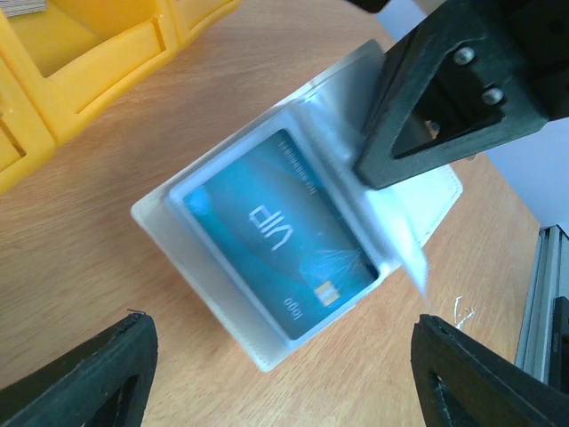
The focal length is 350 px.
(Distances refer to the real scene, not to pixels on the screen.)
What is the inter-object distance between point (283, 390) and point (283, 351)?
57 mm

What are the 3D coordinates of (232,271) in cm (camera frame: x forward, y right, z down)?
(15.5, -2.2, 2.7)

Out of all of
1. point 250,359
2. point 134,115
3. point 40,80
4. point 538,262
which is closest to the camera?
point 40,80

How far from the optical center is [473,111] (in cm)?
15.7

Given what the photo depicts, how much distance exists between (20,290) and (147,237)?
6.4cm

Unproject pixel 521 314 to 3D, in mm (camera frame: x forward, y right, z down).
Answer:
(401, 279, 120)

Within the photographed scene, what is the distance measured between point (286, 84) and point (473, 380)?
13.12 inches

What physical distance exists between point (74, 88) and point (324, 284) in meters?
0.155

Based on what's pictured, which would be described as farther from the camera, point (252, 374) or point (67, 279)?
point (252, 374)

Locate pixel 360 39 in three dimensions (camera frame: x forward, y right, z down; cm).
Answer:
(53.3, 12.2, -26.4)

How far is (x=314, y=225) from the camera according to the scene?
15.8 centimetres

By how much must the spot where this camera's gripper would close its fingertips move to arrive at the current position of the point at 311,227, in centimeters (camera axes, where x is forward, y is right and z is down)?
(6.2, 1.3, -2.6)

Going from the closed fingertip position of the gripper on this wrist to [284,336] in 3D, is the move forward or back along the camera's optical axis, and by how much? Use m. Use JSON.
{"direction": "forward", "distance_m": 0.064}

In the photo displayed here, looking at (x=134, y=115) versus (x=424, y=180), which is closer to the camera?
(x=424, y=180)

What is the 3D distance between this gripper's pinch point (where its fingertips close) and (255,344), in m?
0.072

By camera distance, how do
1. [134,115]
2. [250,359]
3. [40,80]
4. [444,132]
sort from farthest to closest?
[134,115] > [250,359] > [444,132] > [40,80]

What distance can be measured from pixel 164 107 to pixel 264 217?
0.485ft

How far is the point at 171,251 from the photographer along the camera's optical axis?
15.3 cm

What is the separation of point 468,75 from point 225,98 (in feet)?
0.657

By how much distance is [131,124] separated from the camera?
231 mm

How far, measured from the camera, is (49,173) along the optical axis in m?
0.187

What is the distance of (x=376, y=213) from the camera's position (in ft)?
0.496

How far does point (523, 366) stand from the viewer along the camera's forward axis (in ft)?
1.151

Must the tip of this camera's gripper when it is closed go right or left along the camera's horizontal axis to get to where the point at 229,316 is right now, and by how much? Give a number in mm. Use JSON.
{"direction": "left", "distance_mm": 24}

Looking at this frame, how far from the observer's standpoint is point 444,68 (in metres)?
0.152

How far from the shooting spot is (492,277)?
0.406 meters

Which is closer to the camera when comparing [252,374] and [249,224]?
[249,224]
